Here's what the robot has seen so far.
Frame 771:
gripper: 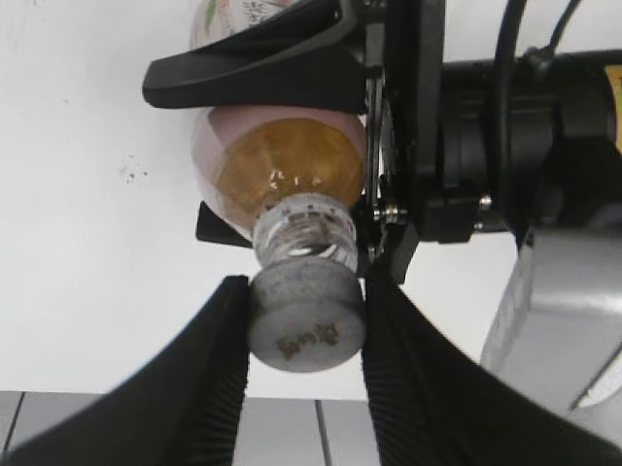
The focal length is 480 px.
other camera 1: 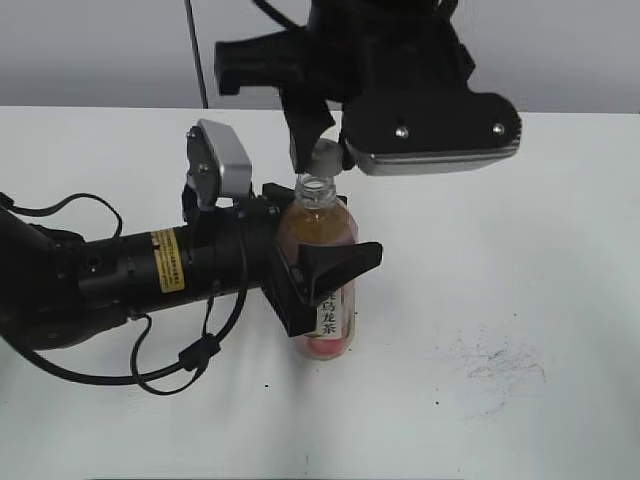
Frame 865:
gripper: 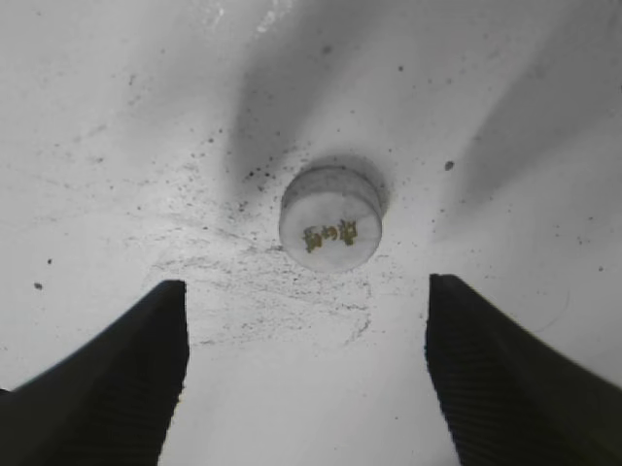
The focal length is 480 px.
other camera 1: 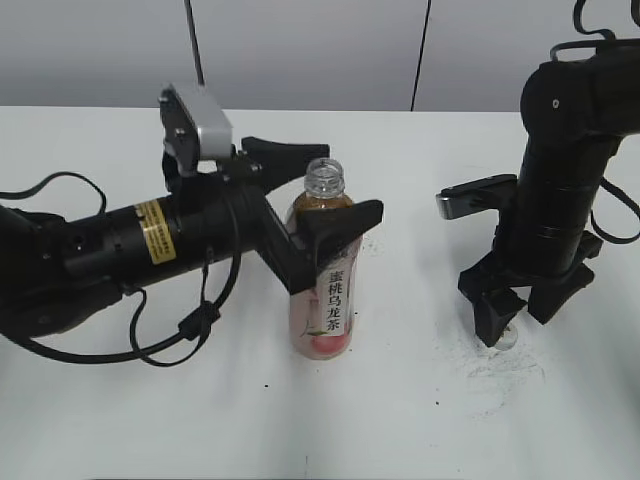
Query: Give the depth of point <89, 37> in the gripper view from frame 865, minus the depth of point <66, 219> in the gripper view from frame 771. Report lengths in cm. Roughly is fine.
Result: -24cm
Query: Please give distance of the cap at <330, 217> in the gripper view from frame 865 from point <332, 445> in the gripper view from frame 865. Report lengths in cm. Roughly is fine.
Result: 12cm
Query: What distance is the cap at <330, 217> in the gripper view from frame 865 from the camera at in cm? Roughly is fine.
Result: 13cm
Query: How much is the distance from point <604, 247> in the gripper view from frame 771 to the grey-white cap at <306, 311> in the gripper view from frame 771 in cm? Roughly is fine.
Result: 7cm
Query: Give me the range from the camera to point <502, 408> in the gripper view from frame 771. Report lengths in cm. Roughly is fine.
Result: 7cm
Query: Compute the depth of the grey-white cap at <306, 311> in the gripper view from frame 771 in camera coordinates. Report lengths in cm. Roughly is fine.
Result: 10cm
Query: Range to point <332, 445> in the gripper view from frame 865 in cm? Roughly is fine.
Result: 20cm
